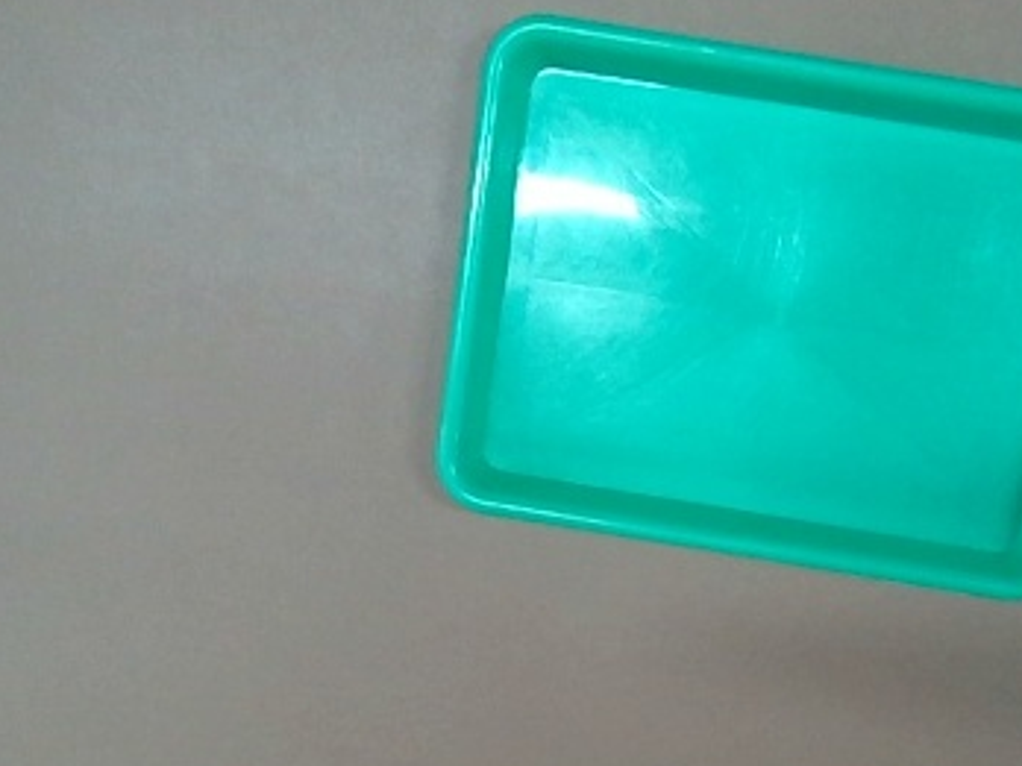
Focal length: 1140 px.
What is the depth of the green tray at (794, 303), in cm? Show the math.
Real size ≈ 25.0 cm
Opposite edges: (752, 551), (830, 62)
Size in the image = √((830 - 752)² + (551 - 62)²) = 495 px
Distance from the camera = focal length · real size / size in the image = 1140 · 25.0 / 495 = 57.6 cm
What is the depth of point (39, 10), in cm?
59.3
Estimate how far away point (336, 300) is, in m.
0.616
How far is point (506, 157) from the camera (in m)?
0.588
